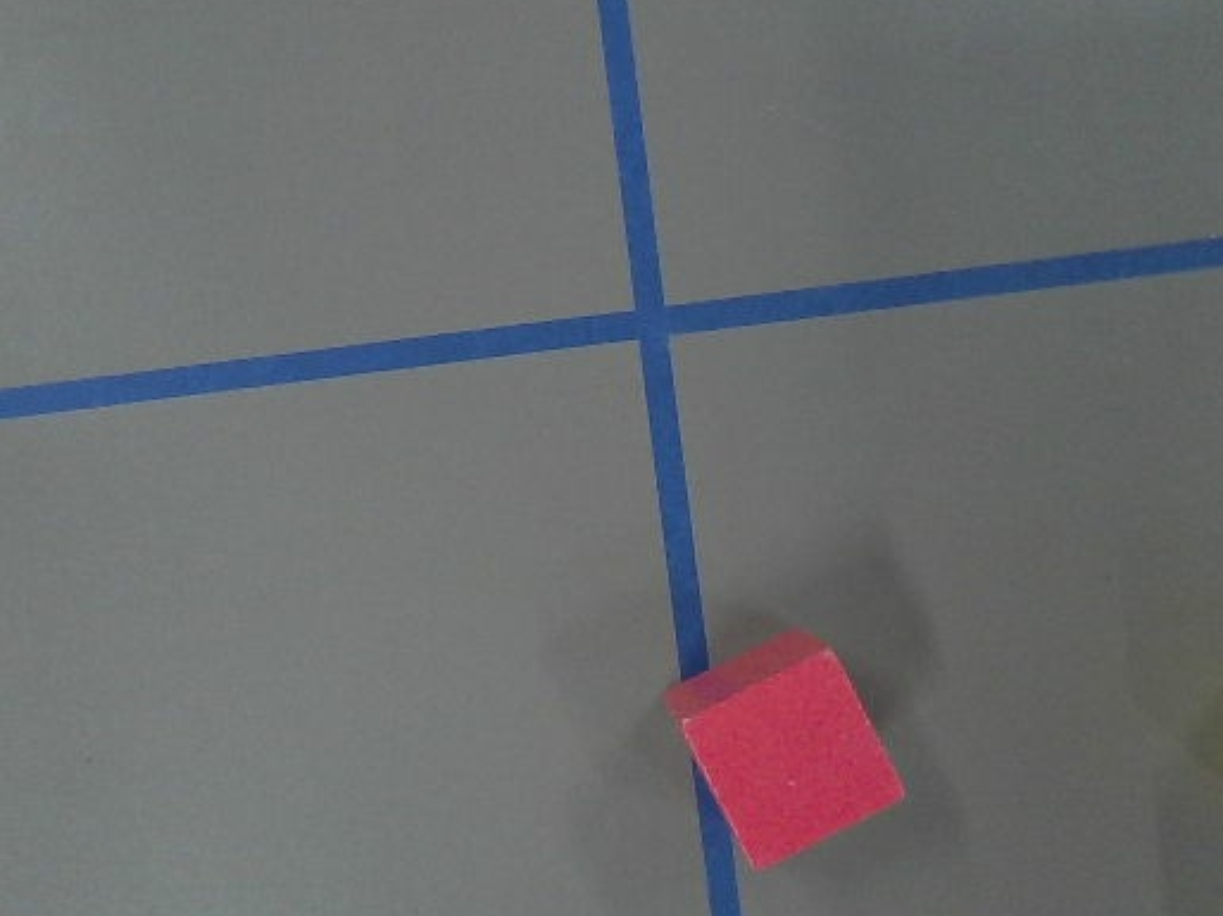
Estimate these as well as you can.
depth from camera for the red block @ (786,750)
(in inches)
13.1

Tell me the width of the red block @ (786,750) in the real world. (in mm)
52

